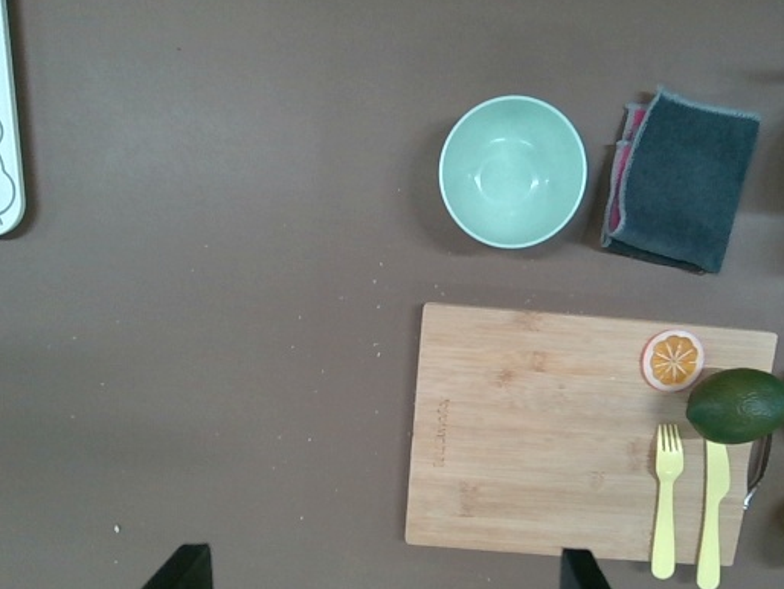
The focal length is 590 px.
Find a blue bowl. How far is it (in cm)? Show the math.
Position in the image: (513, 157)
Edges: (513, 96), (513, 247)
Span in pixels = 247 − 96 = 151 px
True span ≈ 12.0 cm
Distance from the camera = focal length × true span ÷ span in pixels = 590 × 12.0 ÷ 151 = 46.9 cm
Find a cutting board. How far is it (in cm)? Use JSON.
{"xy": [537, 412], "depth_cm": 55.4}
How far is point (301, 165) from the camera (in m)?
0.531
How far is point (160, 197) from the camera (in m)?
0.536
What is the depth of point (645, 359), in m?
0.542
